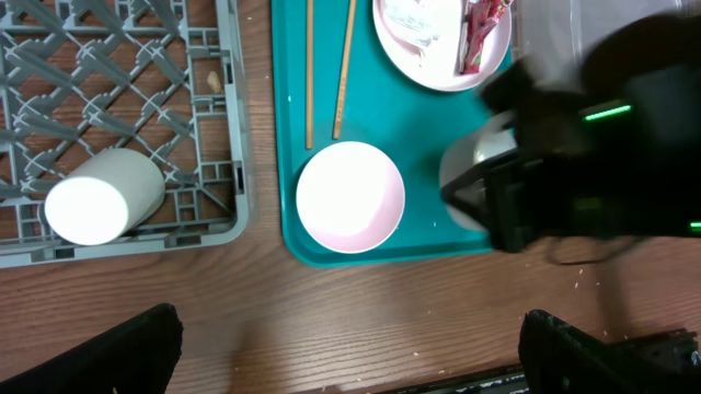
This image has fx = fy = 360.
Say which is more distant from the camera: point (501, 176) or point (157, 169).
point (157, 169)

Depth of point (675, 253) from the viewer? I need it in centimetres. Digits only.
55.6

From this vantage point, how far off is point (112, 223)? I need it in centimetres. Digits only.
27.5

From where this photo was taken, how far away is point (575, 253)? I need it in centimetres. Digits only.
51.2

